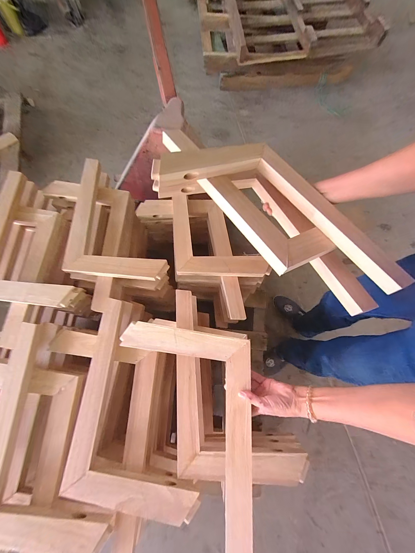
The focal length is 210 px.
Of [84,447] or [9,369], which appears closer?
[84,447]

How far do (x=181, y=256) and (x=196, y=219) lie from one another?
0.23 meters

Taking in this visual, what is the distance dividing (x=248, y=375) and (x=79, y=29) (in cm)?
204.5

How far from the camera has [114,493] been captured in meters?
0.47

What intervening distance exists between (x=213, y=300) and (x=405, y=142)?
160.6 cm

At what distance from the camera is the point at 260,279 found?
703 mm

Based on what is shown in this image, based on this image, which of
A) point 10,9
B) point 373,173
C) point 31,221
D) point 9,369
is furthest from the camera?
point 10,9

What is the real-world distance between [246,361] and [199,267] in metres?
0.30

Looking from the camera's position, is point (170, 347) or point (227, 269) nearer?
point (170, 347)

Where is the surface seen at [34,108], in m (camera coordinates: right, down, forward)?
(-1.014, -0.984, 1.244)

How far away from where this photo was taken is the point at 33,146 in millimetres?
1139

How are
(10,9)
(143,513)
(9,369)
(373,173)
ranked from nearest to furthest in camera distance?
(373,173)
(143,513)
(9,369)
(10,9)

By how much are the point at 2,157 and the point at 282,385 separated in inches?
65.39

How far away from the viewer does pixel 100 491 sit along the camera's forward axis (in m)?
0.47

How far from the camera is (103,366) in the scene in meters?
0.55

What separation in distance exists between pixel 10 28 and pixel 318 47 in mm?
1964

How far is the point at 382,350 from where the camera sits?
18.34 inches

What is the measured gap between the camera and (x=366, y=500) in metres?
0.80

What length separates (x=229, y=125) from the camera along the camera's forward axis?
1.44 m

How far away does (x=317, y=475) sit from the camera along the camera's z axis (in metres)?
0.81

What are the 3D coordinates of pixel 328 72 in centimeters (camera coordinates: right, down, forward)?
(90.3, -152.1, 158.3)

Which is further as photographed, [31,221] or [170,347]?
[31,221]

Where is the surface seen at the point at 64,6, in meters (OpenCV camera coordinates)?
(-0.788, -1.491, 1.171)
